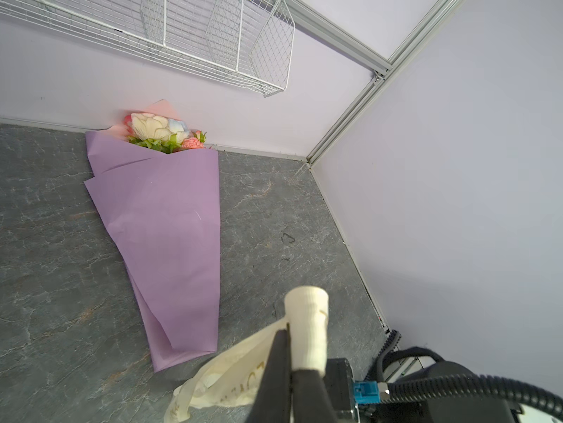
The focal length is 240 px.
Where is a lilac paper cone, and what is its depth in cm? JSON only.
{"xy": [153, 191], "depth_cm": 48.5}
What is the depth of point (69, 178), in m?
0.454
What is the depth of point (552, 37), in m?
0.505
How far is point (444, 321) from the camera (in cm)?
68.3
